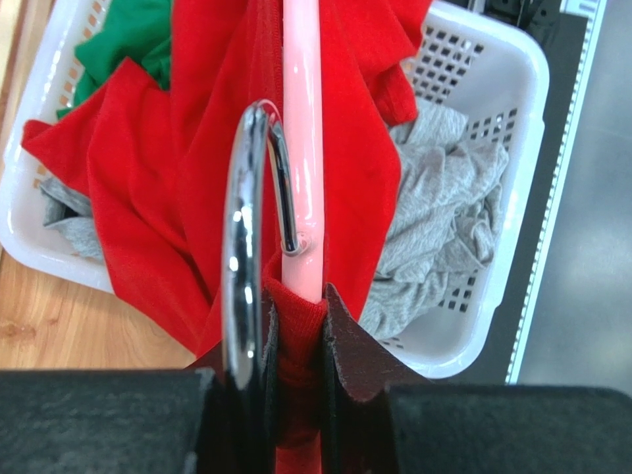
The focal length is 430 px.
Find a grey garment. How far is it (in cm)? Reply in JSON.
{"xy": [444, 226], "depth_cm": 28.7}
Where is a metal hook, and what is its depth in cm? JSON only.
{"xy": [239, 328], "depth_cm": 6.6}
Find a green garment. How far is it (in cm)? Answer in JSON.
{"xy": [133, 37], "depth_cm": 28.2}
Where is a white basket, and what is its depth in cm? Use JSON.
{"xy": [479, 66], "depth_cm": 34.0}
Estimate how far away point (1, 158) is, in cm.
35.1
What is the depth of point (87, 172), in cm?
26.6
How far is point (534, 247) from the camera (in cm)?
40.2
